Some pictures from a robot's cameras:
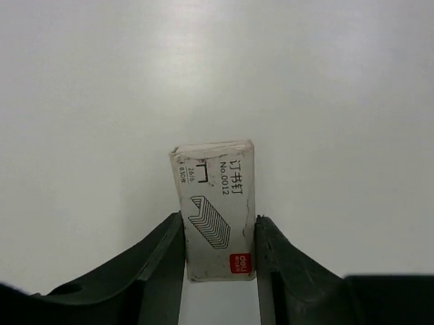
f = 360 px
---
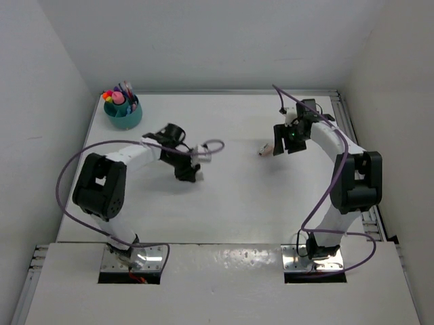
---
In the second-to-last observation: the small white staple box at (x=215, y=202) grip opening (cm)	2.7
